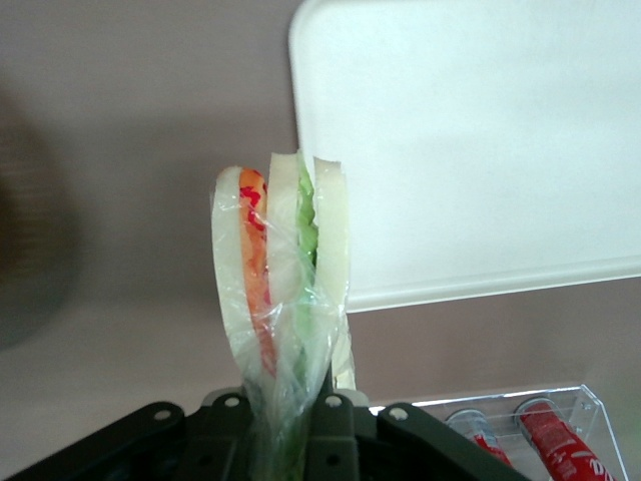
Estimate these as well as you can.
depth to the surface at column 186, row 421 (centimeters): 11
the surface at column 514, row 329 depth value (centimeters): 42
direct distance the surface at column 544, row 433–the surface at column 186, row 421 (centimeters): 47
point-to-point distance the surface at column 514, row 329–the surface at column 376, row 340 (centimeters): 15
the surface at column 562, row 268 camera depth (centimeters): 39
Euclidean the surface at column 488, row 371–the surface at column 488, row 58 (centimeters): 33
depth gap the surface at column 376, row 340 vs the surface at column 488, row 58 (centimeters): 11
